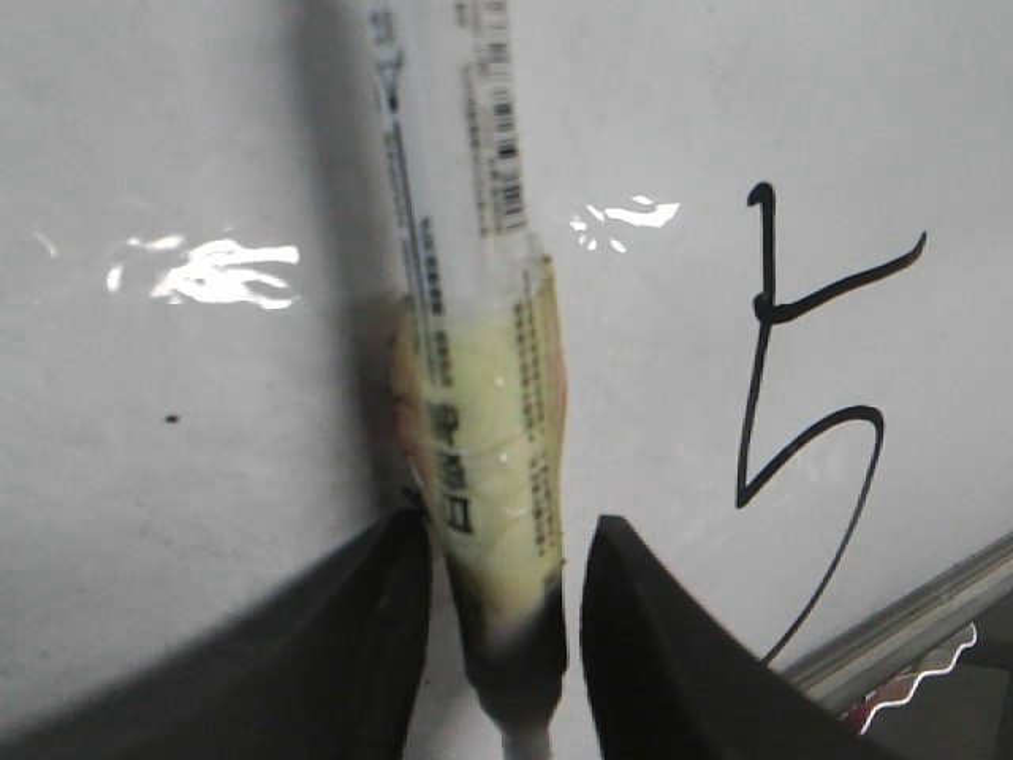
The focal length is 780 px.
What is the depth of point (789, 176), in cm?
16.0
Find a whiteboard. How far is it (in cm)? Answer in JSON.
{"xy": [201, 277], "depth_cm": 10.1}
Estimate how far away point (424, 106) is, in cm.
8.9
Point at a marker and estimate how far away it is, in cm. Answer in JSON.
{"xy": [480, 380], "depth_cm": 9.9}
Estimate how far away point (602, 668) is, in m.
0.10
